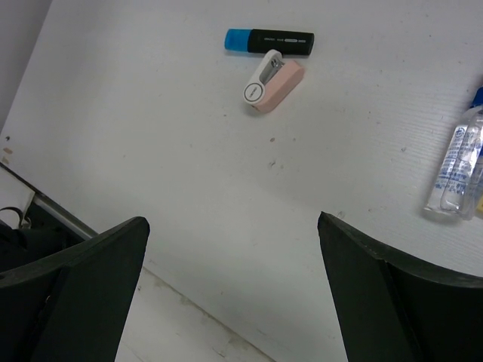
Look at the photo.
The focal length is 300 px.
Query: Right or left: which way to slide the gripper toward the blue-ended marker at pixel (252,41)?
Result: Right
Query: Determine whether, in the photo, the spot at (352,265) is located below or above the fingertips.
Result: Below
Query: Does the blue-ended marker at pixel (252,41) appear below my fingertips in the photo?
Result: No
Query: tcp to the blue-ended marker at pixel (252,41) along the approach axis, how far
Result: 26.0 centimeters
